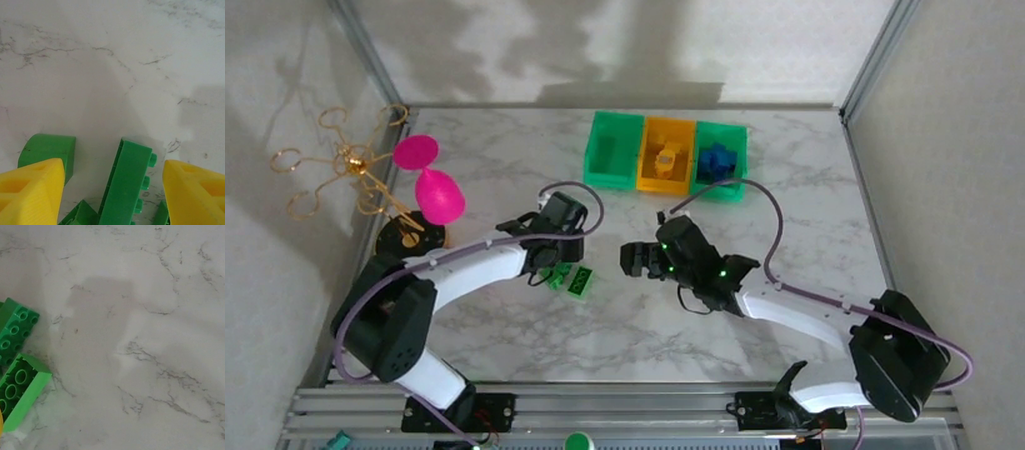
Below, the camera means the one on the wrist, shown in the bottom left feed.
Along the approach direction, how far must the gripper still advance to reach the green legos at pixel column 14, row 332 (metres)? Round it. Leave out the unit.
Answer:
0.14
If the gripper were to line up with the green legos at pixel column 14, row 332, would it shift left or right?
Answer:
left
